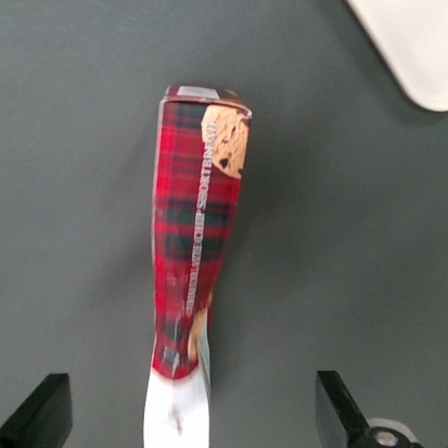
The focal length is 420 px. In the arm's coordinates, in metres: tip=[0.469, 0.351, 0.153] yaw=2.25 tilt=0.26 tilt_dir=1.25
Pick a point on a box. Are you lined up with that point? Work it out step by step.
Box: pixel (194, 244)
Where the gripper would land: (177, 274)
Error right in the picture ≈ 0.011 m
Error up in the picture ≈ 0.020 m
Picture right, in the arm's axes = (cos(yaw), sin(yaw)) = (cos(2.25), sin(2.25)) = (-0.628, 0.778)
Picture up, in the arm's axes = (-sin(yaw), cos(yaw)) = (-0.778, -0.628)
Move = error right × picture right + error up × picture up = 0.011 × (-0.628, 0.778) + 0.020 × (-0.778, -0.628) = (-0.022, -0.004) m
Target = tip + move = (0.469, 0.351) + (-0.022, -0.004) = (0.447, 0.347) m
Length of the move = √((-0.022)² + (-0.004)²) = 0.022 m
Lined up (within 0.02 m)? 0.022 ≥ 0.02, so no
